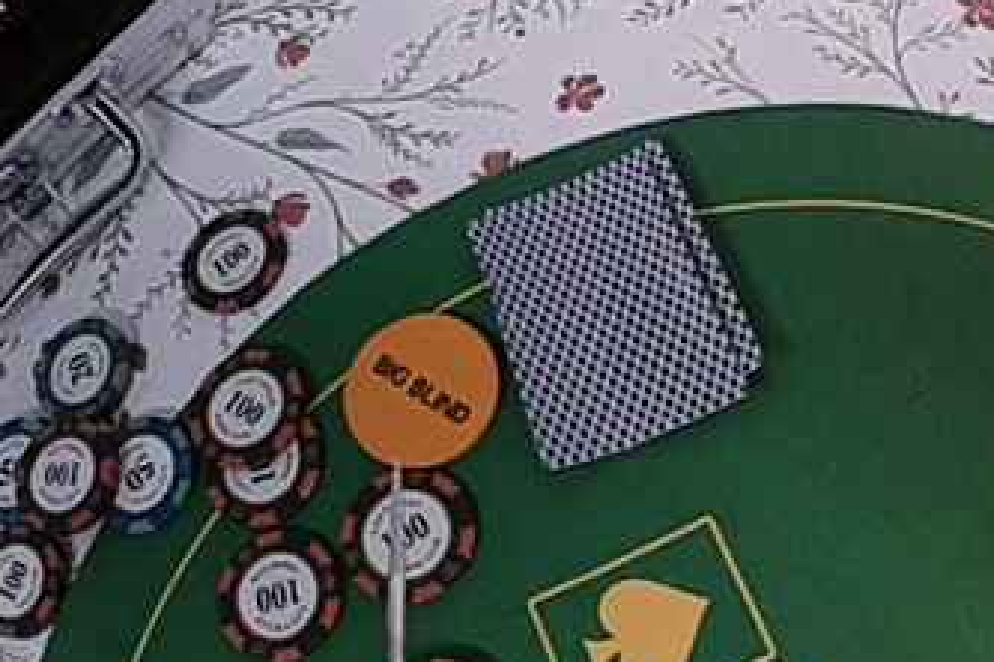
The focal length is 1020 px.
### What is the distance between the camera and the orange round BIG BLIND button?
30.2 cm

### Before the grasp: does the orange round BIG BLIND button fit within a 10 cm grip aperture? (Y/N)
Y

